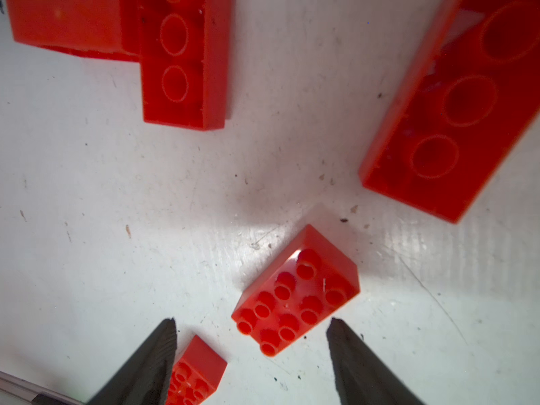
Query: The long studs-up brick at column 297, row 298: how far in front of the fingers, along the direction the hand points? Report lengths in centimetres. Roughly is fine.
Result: Approximately 2 centimetres.
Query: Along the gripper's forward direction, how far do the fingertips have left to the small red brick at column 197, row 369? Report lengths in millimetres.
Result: Approx. 30 millimetres.
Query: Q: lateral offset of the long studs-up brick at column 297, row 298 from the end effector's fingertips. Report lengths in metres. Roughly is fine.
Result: Maybe 0.02 metres to the right.
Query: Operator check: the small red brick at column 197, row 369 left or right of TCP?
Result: Hmm, left.
